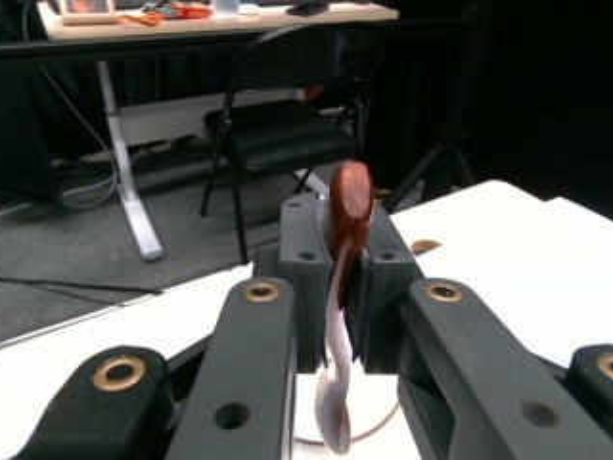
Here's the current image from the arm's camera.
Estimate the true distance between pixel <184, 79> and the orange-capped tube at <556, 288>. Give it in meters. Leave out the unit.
No orange-capped tube in view.
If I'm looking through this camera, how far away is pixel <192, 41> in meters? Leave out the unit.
0.89
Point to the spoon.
<351, 204>
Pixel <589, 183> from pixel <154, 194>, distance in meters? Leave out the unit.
1.52
